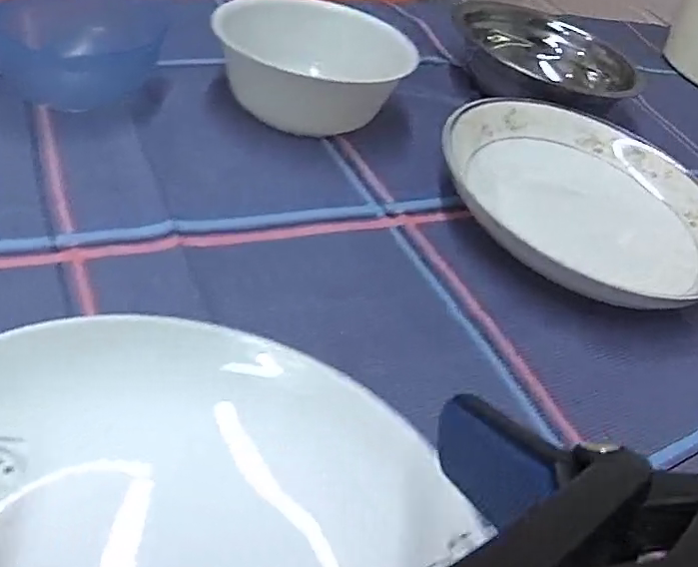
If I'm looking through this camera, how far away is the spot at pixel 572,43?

0.509 m

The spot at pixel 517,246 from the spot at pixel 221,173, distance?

0.140 m

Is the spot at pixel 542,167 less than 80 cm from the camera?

yep

